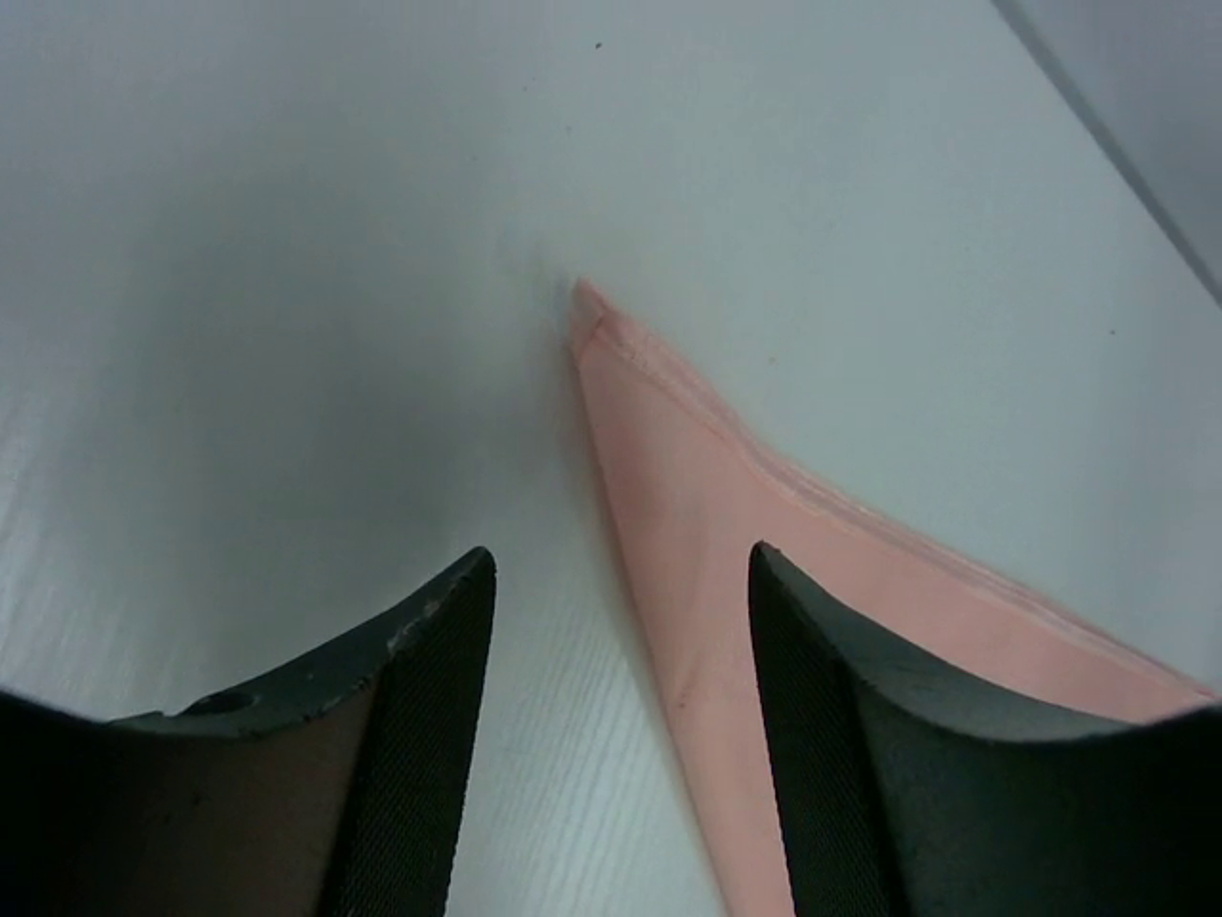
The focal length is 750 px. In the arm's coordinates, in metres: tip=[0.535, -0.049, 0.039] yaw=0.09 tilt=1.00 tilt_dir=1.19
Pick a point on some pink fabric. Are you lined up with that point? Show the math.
Pink fabric: pixel (697, 491)
Going straight down, the gripper lands at: (544, 541)
Error right in the image ≈ 0.044 m
Error up in the image ≈ 0.009 m
Image right, in the arm's axes = (cos(yaw), sin(yaw)) = (cos(0.09), sin(0.09)) = (0.996, 0.090)
Image up, in the arm's axes = (-sin(yaw), cos(yaw)) = (-0.090, 0.996)
Move = error right * image right + error up * image up = 0.044 * (0.996, 0.090) + 0.009 * (-0.090, 0.996) = (0.043, 0.013) m
Target = tip + move = (0.535, -0.049) + (0.043, 0.013) = (0.578, -0.036) m
Distance to move = sqrt(0.043^2 + 0.013^2) = 0.045 m
Lined up (within 0.02 m)? 0.045 >= 0.02, so no
